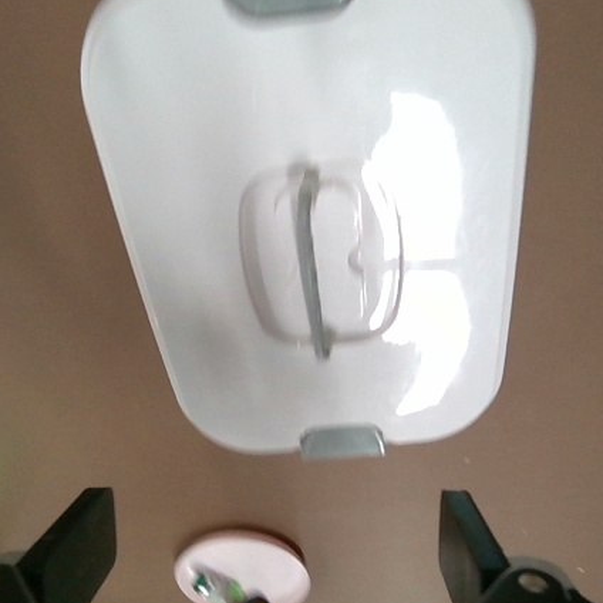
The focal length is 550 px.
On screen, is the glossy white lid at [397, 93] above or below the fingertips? above
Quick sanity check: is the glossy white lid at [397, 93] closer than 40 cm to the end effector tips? yes
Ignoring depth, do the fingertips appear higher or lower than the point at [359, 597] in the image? higher
